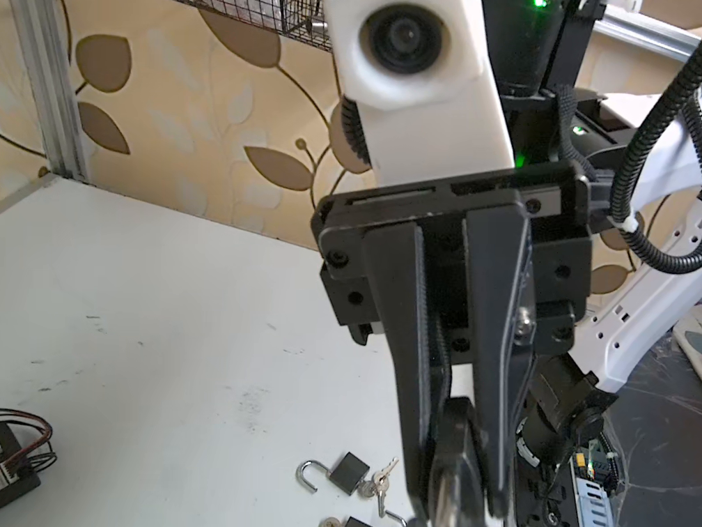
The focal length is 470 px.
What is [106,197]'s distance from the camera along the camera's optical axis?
79.8 centimetres

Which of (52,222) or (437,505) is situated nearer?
(437,505)

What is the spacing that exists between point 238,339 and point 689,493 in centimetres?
59.5

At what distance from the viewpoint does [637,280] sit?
41.4 cm

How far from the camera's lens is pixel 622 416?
0.58 meters

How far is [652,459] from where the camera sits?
1.745 feet

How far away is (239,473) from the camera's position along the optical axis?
48.7 cm

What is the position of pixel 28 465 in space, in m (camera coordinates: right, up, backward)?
(-0.265, -0.162, -0.457)

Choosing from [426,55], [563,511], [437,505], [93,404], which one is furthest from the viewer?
[93,404]

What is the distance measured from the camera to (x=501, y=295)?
126 millimetres

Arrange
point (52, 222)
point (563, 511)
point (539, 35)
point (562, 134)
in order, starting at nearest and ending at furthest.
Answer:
point (539, 35) → point (562, 134) → point (563, 511) → point (52, 222)

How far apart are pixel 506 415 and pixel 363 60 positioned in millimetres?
90

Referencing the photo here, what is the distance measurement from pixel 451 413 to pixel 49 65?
0.84 m

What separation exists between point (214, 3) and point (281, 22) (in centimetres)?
7.8

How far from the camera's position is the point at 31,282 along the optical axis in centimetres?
65.0

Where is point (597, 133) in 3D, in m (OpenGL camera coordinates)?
(0.138, 0.068, -0.240)

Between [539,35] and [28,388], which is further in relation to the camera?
[28,388]

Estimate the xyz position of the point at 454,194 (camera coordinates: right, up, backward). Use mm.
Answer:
(37, 22, -157)

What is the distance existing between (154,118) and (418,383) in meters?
0.79

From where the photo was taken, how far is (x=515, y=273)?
128 millimetres

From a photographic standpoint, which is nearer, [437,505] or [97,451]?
[437,505]

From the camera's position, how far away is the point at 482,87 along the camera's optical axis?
13.4 cm

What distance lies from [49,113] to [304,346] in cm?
51.9
